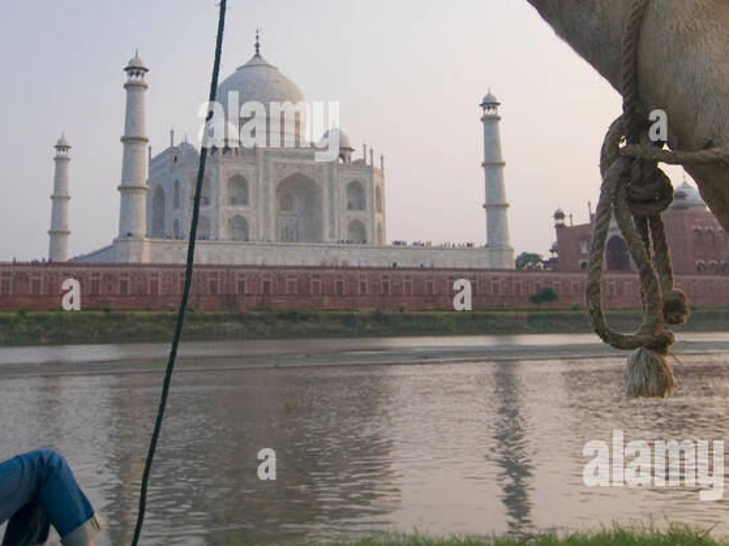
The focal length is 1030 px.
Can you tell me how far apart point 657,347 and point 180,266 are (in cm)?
3559

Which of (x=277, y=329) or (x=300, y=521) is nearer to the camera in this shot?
(x=300, y=521)

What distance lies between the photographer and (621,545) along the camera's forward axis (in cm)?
432

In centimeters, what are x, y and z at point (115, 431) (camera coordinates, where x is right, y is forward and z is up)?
(-237, 971, -150)

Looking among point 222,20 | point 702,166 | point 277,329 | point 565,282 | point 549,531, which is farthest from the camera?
point 565,282

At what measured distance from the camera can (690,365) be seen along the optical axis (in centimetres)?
1908

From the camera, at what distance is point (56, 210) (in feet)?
159

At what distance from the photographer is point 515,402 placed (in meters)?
12.6

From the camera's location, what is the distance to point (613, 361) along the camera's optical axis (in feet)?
66.2

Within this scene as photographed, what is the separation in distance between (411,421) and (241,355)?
12.5 metres

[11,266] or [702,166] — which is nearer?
[702,166]

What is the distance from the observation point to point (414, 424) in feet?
34.1

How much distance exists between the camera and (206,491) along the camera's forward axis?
6790 millimetres

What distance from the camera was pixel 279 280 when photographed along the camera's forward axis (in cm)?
3949

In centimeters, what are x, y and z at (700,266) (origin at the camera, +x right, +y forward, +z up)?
(1543, 4934, 41)

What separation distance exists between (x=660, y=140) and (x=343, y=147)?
180ft

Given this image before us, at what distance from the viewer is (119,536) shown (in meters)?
5.40

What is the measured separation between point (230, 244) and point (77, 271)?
959cm

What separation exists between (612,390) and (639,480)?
6954 millimetres

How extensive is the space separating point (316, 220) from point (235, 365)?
33.5 meters

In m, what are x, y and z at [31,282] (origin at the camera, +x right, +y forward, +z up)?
(-11.69, 35.30, -0.33)

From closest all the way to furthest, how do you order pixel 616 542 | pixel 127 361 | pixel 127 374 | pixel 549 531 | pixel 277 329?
pixel 616 542 < pixel 549 531 < pixel 127 374 < pixel 127 361 < pixel 277 329

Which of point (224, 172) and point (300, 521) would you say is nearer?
point (300, 521)
